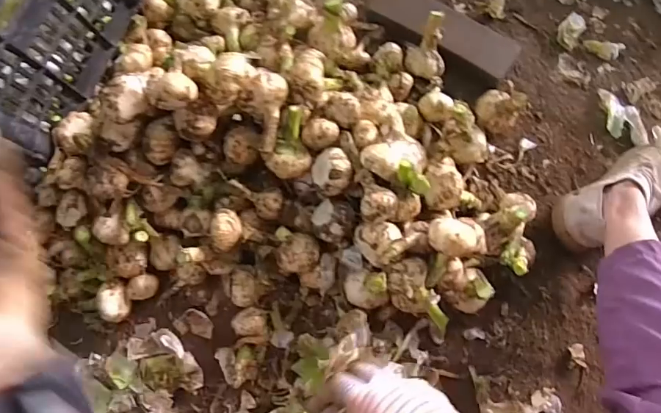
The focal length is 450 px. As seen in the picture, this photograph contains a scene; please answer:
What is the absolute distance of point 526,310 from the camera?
0.56m

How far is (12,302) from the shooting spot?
19.9cm

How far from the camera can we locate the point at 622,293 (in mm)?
389

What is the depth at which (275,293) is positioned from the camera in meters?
0.57

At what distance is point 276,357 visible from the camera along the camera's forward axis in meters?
0.57

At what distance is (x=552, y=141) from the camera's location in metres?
0.60

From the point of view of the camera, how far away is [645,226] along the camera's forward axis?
447mm
